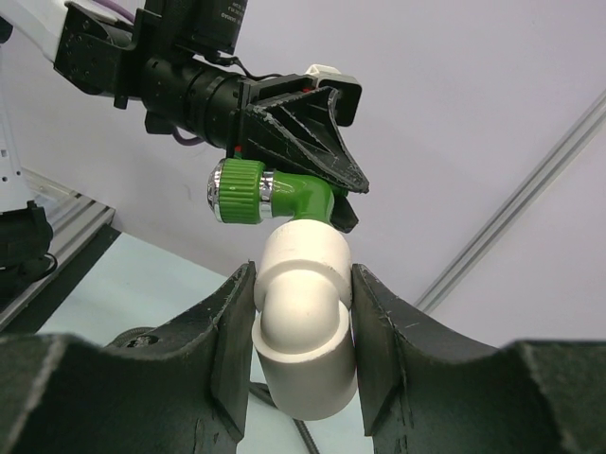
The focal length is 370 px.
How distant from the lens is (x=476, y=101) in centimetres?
68.1

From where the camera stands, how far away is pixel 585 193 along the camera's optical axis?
678mm

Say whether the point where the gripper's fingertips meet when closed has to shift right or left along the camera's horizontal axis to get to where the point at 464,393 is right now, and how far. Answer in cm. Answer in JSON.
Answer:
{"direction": "right", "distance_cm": 2.1}

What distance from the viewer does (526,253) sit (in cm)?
71.6

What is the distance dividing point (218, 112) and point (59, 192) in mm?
623

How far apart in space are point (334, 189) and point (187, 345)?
166mm

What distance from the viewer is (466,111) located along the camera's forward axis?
0.690 meters

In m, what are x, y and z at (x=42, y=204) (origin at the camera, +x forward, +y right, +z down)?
(0.672, -0.487, -0.045)

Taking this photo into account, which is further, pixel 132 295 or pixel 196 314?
pixel 132 295

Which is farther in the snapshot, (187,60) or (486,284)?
(486,284)

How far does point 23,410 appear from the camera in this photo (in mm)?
32

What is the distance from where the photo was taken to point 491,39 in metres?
0.633

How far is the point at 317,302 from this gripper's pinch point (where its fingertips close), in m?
0.027

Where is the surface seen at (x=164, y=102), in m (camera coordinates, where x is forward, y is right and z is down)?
(0.288, -0.112, -0.099)

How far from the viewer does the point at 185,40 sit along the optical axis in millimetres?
278

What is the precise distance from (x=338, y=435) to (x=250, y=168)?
0.555 m

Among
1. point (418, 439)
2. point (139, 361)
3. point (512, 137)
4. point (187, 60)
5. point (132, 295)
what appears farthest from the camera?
point (512, 137)

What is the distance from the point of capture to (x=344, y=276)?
135mm

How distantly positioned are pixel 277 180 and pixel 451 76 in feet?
1.912

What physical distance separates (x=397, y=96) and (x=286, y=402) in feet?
2.127

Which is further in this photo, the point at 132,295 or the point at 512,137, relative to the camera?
the point at 512,137

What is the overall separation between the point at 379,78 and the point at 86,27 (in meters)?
0.489

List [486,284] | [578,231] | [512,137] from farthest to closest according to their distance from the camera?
[486,284], [512,137], [578,231]

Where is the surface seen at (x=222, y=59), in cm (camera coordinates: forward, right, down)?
(29.8, -6.8, -13.8)

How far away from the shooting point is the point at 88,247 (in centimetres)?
66.0

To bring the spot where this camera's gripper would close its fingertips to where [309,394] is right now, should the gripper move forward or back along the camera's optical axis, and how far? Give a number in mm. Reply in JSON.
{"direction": "back", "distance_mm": 24}

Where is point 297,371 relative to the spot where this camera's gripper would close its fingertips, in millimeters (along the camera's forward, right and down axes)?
(-30, -2, 29)
